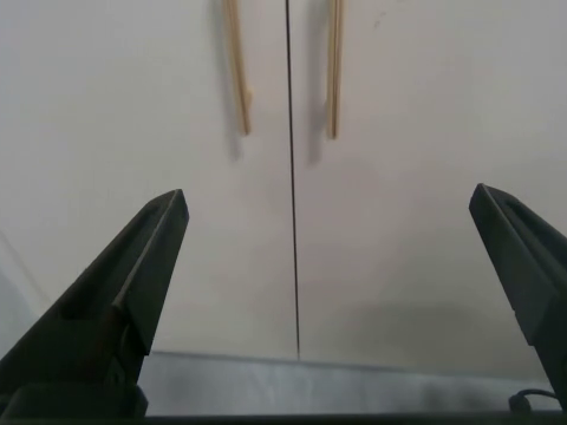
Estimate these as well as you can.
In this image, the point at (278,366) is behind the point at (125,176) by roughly 35.9 cm.
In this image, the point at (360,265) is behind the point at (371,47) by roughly 18.7 cm.
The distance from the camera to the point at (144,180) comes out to 44.7 cm.
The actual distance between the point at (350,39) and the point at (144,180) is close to 27.2 cm.
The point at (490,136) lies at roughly 37.1 cm from the camera.
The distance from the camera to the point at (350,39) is 32.5 cm.
